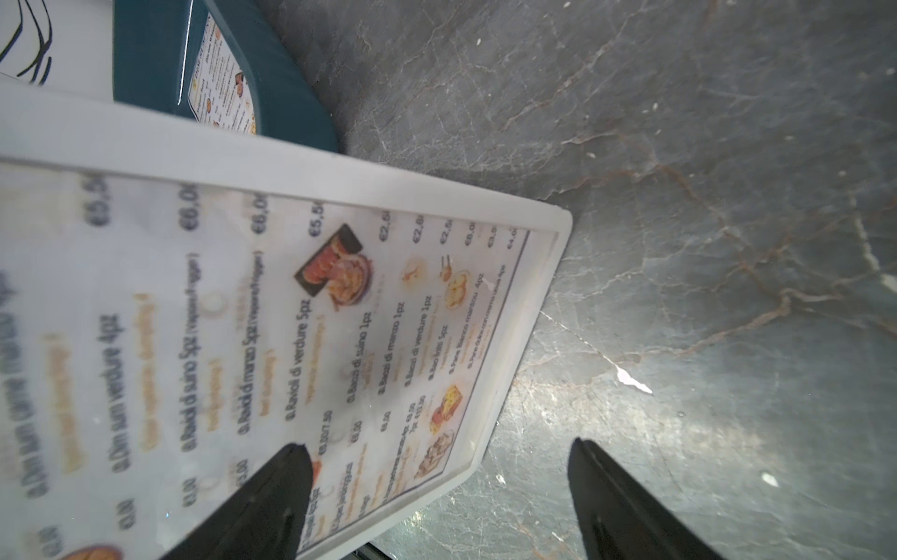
The menu at [219, 323] sits on which side of the fingers, left or right?
Left.

What's the distance from my viewpoint to the menu at [219, 323]? Round it.
Approx. 0.08 m.

vertical distance from gripper axis to the menu at [219, 323] (gripper frame)? Round it.
Up by 0.04 m.

